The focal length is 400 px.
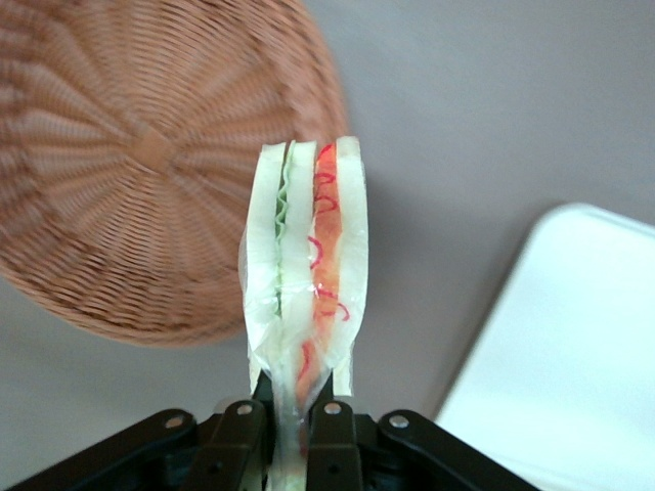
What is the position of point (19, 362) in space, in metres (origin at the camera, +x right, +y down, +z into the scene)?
(-0.307, 0.111, 0.390)

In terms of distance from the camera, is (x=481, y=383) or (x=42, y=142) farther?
(x=481, y=383)

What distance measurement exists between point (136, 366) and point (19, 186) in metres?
0.19

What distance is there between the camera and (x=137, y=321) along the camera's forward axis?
314 mm

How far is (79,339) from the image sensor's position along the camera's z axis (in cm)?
37.8

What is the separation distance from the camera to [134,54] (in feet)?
0.93

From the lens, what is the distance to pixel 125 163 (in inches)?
12.14

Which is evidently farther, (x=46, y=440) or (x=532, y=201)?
(x=46, y=440)

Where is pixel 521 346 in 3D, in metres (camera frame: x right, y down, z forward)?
(0.168, 0.084, 0.348)

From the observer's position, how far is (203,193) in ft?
1.02

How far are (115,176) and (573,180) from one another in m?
0.36

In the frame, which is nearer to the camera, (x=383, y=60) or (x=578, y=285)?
(x=383, y=60)

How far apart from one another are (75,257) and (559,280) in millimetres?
402

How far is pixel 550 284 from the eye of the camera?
1.078 ft

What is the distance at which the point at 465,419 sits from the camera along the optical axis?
0.38 meters

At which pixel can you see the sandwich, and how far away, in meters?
[305,297], 0.142 meters

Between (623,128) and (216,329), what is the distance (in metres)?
0.34

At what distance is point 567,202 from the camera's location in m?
0.31
